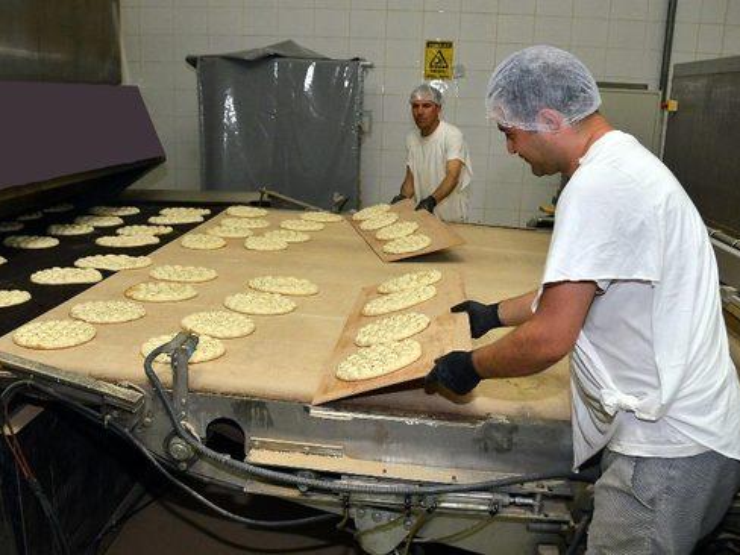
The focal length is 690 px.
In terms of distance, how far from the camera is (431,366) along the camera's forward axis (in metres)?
1.86

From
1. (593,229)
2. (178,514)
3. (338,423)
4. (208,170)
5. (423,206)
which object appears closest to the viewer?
(593,229)

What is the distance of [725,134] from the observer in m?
2.44

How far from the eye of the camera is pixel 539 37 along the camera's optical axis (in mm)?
5735

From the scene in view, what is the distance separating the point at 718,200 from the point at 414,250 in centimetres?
141

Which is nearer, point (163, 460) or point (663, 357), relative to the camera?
point (663, 357)

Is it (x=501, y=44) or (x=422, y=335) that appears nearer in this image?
(x=422, y=335)

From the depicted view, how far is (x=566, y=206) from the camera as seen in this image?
1.55 m

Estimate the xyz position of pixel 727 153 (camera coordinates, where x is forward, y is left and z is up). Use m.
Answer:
(2.42, -1.24, 0.43)

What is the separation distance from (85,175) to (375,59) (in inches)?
113

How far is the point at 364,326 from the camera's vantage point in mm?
2446

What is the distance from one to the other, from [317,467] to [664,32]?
17.2ft

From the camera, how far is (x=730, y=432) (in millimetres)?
1645

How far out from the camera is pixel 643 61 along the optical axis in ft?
18.8

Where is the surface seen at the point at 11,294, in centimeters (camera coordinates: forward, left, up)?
(270, 143, -7)

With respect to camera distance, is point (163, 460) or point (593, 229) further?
point (163, 460)

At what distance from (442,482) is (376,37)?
4751mm

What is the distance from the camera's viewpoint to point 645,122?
15.2ft

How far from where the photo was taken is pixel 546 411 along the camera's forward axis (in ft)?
6.28

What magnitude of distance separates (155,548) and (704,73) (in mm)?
3004

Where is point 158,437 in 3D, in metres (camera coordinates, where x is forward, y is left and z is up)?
(1.92, 0.60, -0.45)

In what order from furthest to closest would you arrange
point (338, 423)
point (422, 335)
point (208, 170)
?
point (208, 170), point (422, 335), point (338, 423)

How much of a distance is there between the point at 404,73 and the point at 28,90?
10.7 feet
